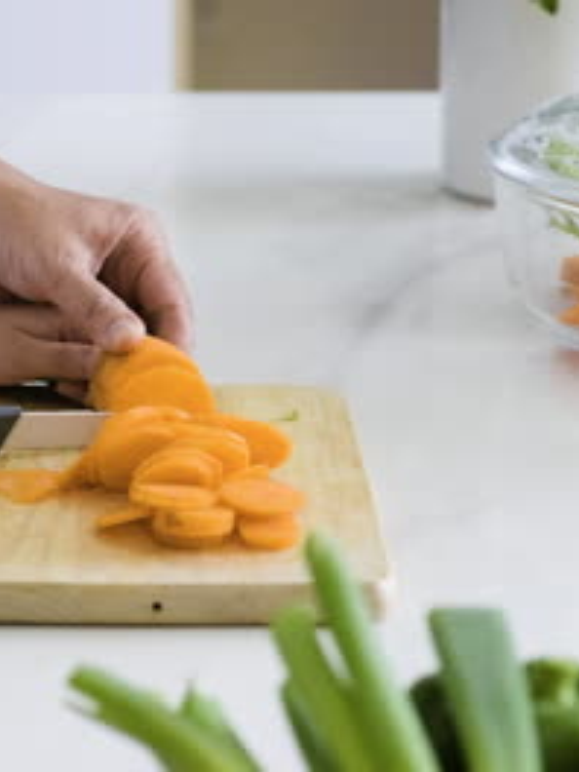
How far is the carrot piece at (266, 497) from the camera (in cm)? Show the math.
Edge pixels: (219, 497), (304, 499)
Physical span ≈ 3.9 cm
Apparent span = √((304 − 219)² + (499 − 497)²) = 85 px
Focal length ≈ 3020 px
Distance = focal length × physical span ÷ apparent span = 3020 × 3.9 ÷ 85 = 138.6 cm
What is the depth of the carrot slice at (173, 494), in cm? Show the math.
Edge pixels: (128, 496), (217, 496)
Physical span ≈ 4.1 cm
Apparent span = 217 − 128 = 89 px
Distance = focal length × physical span ÷ apparent span = 3020 × 4.1 ÷ 89 = 139.1 cm
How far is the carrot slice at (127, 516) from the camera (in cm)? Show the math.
Edge pixels: (96, 525), (150, 511)
Physical span ≈ 2.6 cm
Apparent span = √((150 − 96)² + (525 − 511)²) = 56 px
Distance = focal length × physical span ÷ apparent span = 3020 × 2.6 ÷ 56 = 140.2 cm
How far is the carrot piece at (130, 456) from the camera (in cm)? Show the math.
Edge pixels: (163, 423), (101, 487)
Physical span ≈ 4.2 cm
Apparent span = √((163 − 101)² + (487 − 423)²) = 89 px
Distance = focal length × physical span ÷ apparent span = 3020 × 4.2 ÷ 89 = 142.5 cm
